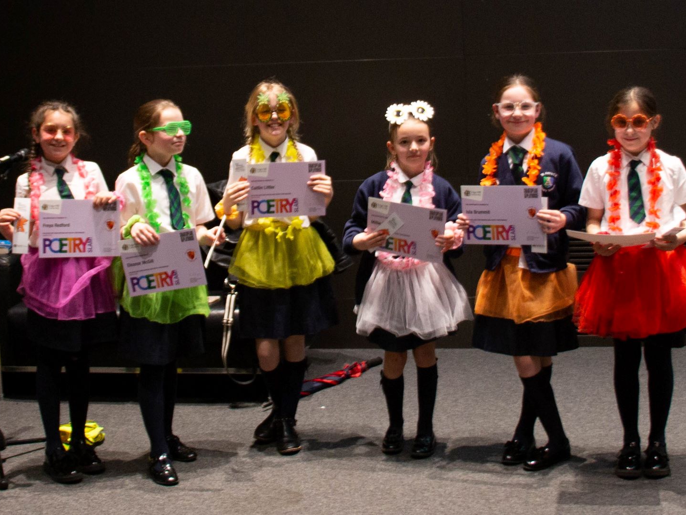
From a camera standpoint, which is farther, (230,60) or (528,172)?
(230,60)

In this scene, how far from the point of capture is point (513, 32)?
17.0 ft

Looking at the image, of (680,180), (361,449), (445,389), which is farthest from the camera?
(445,389)

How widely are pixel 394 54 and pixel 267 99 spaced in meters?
1.97

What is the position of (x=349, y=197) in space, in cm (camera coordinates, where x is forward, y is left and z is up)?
(542, -4, 36)

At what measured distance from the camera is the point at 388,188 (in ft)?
11.6

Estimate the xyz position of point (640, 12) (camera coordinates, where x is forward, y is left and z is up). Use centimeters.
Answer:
(508, -166, 137)

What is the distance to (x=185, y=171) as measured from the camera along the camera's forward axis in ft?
11.4

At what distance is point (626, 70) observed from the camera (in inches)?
202

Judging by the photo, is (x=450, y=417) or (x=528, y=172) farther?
(x=450, y=417)

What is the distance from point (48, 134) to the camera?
3.40 metres

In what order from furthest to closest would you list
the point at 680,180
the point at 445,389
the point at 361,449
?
the point at 445,389, the point at 361,449, the point at 680,180

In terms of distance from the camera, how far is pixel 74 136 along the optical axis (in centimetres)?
348

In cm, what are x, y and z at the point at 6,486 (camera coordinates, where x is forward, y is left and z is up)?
(346, 127, -86)

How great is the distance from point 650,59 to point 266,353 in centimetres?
289

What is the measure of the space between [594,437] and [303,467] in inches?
47.6

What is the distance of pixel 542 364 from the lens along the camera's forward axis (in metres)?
3.43

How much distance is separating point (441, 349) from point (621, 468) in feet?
7.07

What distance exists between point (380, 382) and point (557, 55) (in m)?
2.40

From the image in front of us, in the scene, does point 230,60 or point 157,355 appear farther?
point 230,60

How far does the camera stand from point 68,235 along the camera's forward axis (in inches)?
130

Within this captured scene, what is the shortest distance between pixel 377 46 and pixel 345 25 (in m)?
0.22

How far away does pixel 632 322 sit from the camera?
3.14 metres
